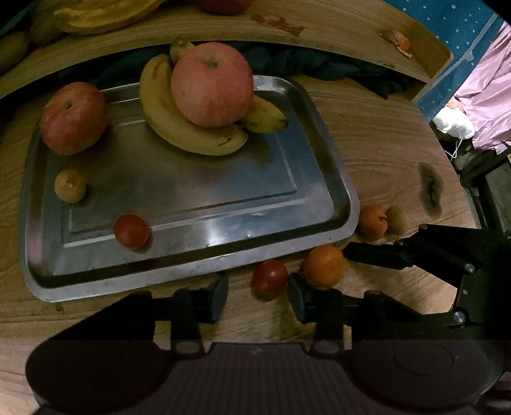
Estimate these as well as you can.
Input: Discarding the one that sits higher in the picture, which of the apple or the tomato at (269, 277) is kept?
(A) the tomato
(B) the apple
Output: (A)
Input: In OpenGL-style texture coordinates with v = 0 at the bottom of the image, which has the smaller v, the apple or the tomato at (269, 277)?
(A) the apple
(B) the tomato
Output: (B)
